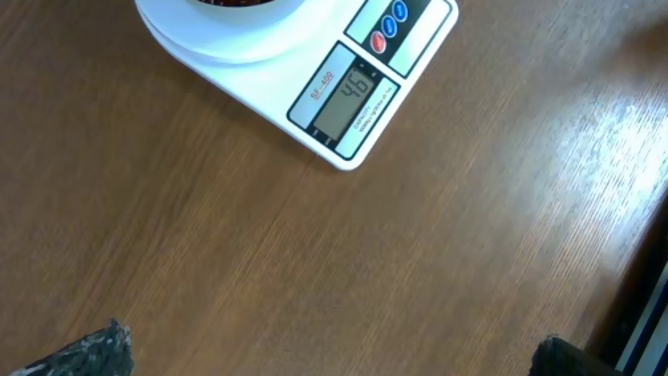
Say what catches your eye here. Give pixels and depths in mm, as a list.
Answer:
- screen [344,98]: 309 mm

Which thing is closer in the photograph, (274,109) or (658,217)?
(274,109)

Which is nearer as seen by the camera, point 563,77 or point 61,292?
point 61,292

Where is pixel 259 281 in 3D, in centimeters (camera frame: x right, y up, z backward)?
(-5.4, -6.7, -31.1)

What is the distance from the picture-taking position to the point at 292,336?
30.7 cm

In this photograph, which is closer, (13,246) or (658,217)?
(13,246)

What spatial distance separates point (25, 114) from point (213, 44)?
15.4 cm

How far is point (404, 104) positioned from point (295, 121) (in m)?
0.086

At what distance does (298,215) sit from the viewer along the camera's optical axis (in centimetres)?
31.7

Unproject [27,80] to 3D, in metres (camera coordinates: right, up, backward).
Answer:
(-0.227, 0.079, -0.321)

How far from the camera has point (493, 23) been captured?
1.116 ft

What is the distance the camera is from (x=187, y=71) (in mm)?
326

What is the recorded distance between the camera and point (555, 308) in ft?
1.045

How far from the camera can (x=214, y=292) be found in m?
0.308

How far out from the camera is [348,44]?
311mm

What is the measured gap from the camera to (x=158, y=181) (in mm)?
316

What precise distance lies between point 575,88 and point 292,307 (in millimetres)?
276

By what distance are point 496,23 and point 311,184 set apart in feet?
0.631
